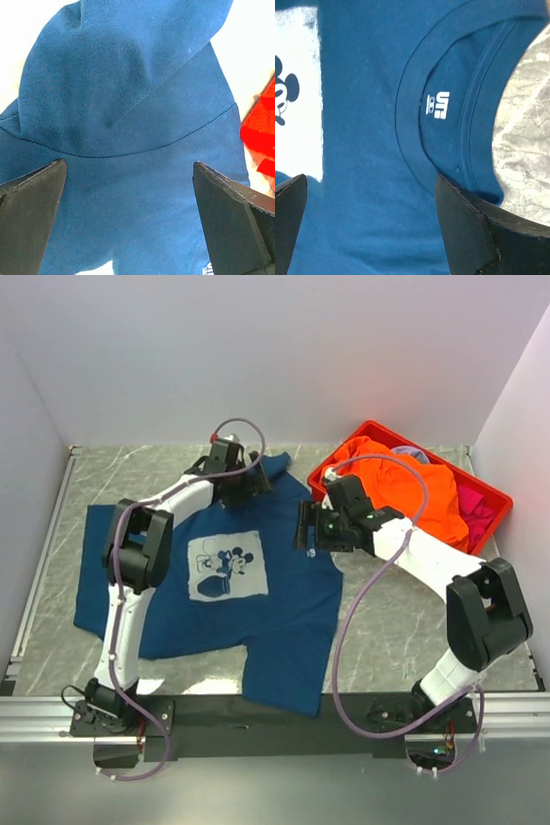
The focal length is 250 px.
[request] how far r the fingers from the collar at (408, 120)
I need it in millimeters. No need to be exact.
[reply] 90 mm
